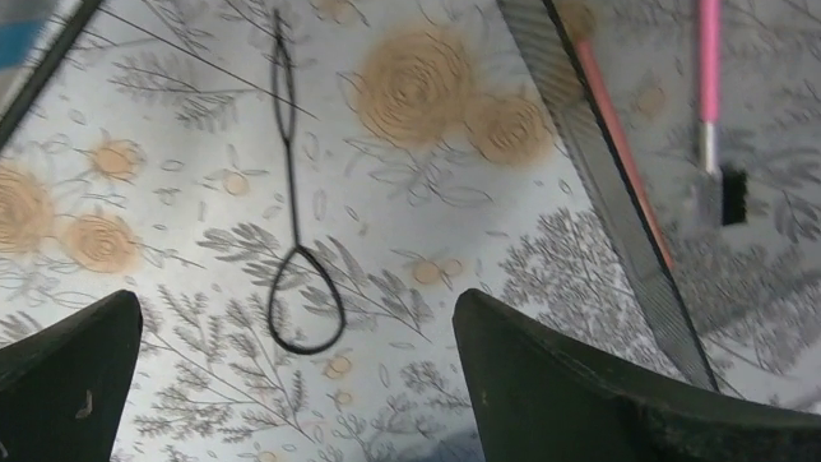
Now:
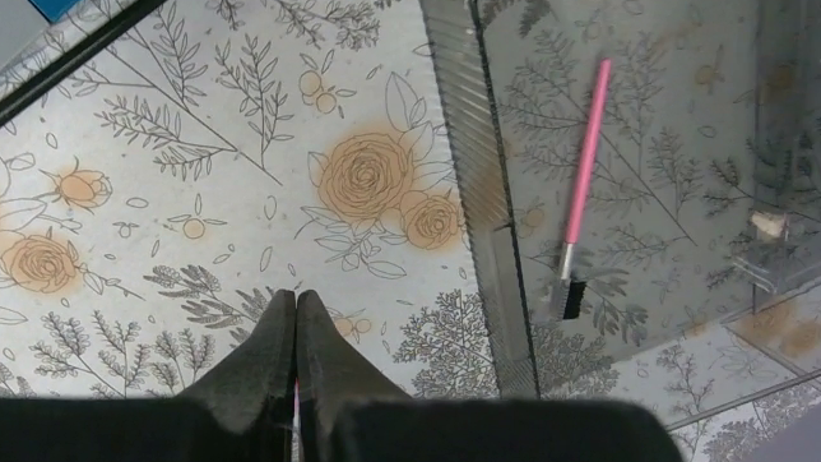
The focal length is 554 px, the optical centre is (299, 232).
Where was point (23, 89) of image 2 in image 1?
[39, 71]
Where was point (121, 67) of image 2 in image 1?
[121, 25]
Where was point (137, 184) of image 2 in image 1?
[167, 146]
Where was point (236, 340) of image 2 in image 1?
[309, 300]
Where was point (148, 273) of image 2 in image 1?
[201, 239]
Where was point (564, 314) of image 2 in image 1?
[722, 220]
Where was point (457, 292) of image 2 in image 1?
[563, 212]
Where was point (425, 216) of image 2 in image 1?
[498, 124]
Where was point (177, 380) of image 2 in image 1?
[259, 351]
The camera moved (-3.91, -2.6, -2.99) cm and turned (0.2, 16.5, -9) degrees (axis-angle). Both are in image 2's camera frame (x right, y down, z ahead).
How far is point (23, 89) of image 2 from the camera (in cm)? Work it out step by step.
In image 1: (39, 71)
Lens distortion: small
Corrected for the turn = (39, 71) rotated by (-0.2, -16.5, 9) degrees = (-155, -20)
Shift in x = -155 - 23 = -178 px
Pixels from centre = -155 - 299 = -454 px
Depth = (focal length * move right - pixels from centre * move ahead) / shift = (554 * (-3.91) - (-454) * (-2.99)) / (-178) = (-2166.14 - 1357.46) / (-178) = -3523.6 / (-178) = 19.8 cm
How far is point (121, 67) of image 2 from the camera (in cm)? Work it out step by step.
In image 1: (121, 25)
Lens distortion: small
Corrected for the turn = (121, 25) rotated by (-0.2, -16.5, 9) degrees = (-35, -44)
Shift in x = -35 - 121 = -156 px
Pixels from centre = -35 - 299 = -334 px
Depth = (focal length * move right - pixels from centre * move ahead) / shift = (554 * (-3.91) - (-334) * (-2.99)) / (-156) = (-2166.14 - 998.66) / (-156) = -3164.8 / (-156) = 20.3 cm
